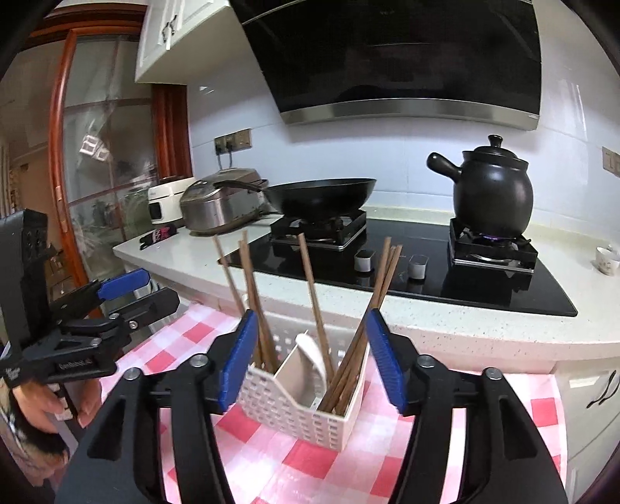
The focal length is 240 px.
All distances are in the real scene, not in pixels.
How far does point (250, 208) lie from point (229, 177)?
156 millimetres

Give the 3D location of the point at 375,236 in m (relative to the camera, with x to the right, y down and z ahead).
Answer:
(0.172, -0.054, 0.632)

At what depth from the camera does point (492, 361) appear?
0.264 meters

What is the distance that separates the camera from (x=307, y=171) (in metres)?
0.930

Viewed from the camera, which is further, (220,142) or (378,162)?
(220,142)

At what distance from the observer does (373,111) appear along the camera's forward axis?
647 millimetres

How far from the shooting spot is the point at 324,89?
638mm

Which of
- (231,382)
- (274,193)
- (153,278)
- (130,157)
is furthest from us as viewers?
(130,157)

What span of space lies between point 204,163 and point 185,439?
4.571ft

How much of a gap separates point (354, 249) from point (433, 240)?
0.223 m

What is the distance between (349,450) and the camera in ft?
0.724

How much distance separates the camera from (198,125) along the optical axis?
1.103 m

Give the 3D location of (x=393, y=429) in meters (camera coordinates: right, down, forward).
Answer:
(0.107, 0.227, 0.240)

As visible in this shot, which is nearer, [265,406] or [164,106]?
[265,406]

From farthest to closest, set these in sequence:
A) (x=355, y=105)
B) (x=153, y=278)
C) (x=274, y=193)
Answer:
(x=153, y=278) > (x=355, y=105) > (x=274, y=193)

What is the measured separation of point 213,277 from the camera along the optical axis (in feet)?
1.608

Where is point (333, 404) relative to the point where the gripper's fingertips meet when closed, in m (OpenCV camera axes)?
(0.022, 0.121, 0.090)

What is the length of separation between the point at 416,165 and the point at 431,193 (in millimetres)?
112

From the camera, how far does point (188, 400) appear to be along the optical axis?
5.9cm

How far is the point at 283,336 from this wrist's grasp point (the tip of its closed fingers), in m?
0.160

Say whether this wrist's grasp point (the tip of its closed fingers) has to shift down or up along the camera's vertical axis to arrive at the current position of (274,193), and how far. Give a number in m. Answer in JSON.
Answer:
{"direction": "up", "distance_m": 0.187}

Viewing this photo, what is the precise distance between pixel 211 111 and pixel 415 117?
3.302 ft

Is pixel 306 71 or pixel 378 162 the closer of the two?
pixel 306 71

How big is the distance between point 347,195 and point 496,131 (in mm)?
615

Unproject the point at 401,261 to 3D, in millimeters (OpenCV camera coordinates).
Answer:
(190, 10, 482)

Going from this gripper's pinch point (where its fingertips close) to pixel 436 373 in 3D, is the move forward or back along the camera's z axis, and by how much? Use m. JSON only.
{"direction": "back", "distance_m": 0.057}

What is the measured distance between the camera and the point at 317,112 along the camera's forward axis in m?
0.719
